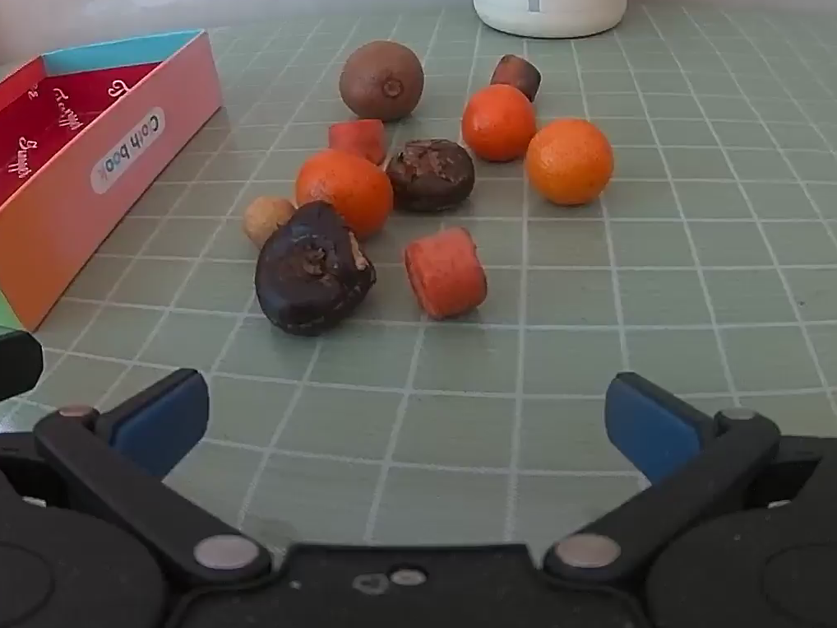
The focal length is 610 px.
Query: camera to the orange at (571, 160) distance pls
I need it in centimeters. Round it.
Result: 25 centimeters
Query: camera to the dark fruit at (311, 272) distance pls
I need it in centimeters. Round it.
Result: 22 centimeters
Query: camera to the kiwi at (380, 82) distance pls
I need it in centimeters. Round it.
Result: 33 centimeters
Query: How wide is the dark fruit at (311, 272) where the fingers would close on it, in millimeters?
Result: 44 millimeters
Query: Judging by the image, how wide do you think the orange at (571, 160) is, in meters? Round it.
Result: 0.04 meters
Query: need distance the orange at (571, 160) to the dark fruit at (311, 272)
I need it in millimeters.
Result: 117 millimeters
